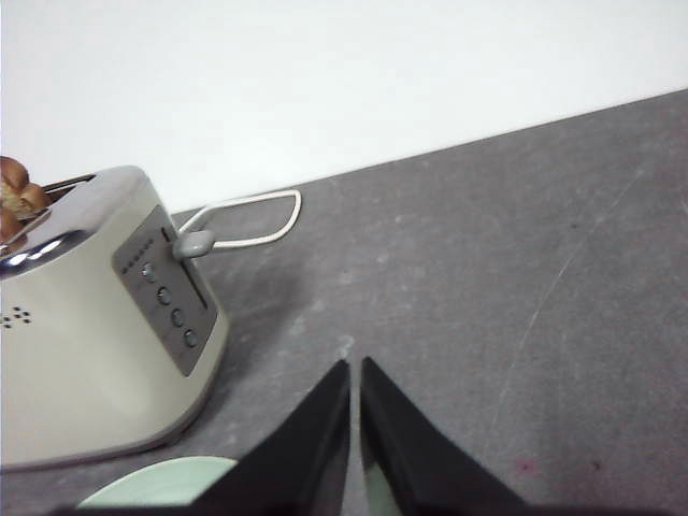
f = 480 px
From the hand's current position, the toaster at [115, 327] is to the left.
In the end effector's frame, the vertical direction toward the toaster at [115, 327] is down.
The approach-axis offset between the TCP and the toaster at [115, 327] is 173 millimeters.
